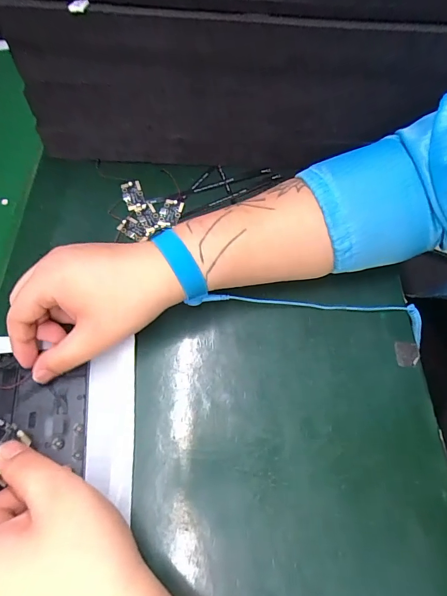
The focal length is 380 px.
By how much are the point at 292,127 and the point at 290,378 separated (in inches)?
10.23

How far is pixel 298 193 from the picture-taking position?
0.330 meters

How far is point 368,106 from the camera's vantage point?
371 mm

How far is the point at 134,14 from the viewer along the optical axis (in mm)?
314

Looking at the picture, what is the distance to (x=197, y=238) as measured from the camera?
31.0 cm

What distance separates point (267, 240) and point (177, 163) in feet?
0.612

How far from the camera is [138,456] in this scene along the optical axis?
0.294 m

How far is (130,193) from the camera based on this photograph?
42.1 centimetres

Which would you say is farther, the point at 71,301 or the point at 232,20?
the point at 232,20

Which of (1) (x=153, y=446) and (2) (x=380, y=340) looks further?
(2) (x=380, y=340)

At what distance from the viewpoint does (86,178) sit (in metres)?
0.433

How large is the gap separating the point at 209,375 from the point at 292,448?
90 mm

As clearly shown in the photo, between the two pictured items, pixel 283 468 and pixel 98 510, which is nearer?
pixel 98 510

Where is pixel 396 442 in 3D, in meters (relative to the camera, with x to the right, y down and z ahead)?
(0.142, 0.119, 0.309)

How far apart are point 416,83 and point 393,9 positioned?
0.073m

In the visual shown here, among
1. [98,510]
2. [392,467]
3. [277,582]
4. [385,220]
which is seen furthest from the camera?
[385,220]

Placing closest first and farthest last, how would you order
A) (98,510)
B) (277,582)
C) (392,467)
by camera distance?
1. (98,510)
2. (277,582)
3. (392,467)

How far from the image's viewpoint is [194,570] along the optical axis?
0.262 meters

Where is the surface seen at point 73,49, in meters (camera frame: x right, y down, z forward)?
(-0.133, -0.221, 0.334)

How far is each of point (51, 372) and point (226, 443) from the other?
15.3 centimetres

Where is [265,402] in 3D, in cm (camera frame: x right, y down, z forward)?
(3.5, 8.9, 32.0)

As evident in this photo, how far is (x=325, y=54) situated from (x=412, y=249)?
19.0cm

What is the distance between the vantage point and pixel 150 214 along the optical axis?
1.333ft
